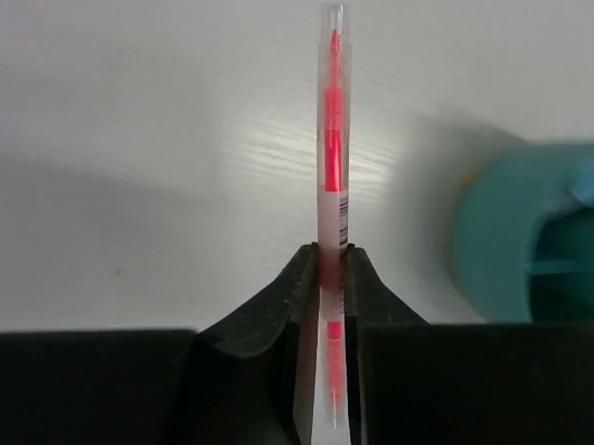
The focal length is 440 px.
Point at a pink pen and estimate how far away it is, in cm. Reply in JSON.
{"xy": [332, 205], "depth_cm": 13.6}
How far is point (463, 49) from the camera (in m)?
0.301
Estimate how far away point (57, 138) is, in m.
0.227
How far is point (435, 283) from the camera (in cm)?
32.2
